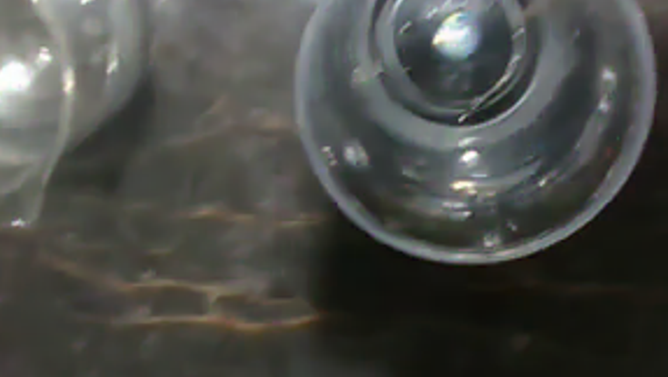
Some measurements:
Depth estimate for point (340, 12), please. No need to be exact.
Roughly 28 cm
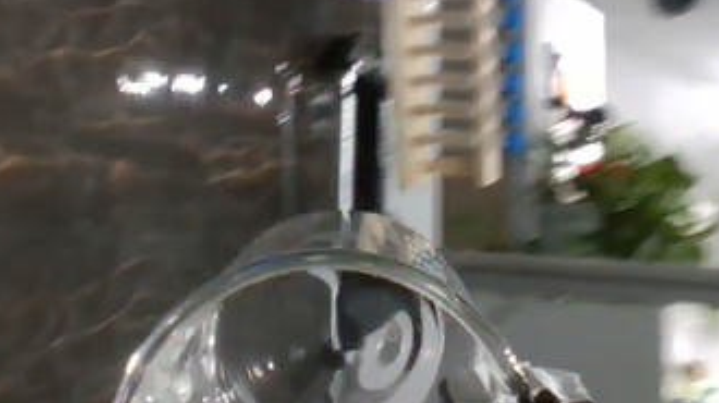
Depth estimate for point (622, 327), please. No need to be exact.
Roughly 206 cm
